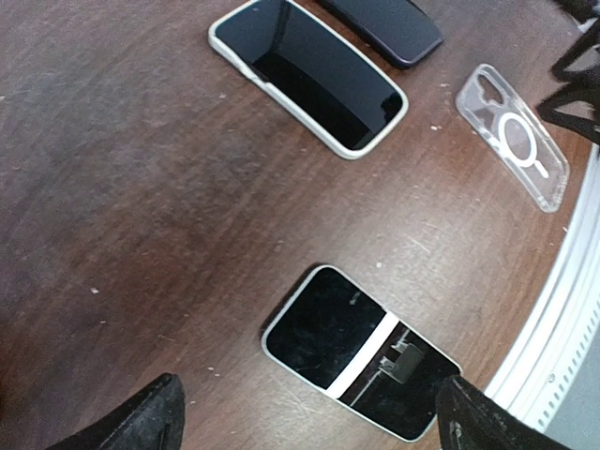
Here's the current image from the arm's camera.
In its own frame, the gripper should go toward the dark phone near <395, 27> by 71 mm right and 156 mm up.
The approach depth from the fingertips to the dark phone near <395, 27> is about 217 mm.
